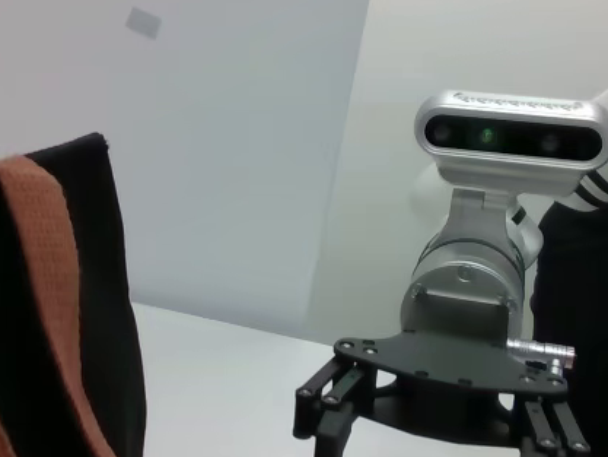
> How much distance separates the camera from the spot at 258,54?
The camera is 88 cm from the spot at 258,54.
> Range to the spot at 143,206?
It's 90 cm away.
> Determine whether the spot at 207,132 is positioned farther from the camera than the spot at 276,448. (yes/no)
yes
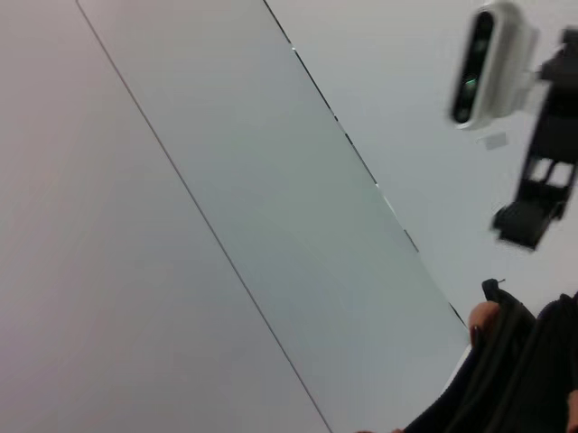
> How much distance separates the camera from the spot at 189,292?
The camera is 53 cm from the spot at 189,292.
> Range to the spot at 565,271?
It's 84 cm away.
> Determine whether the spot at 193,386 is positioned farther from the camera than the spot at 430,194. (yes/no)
no
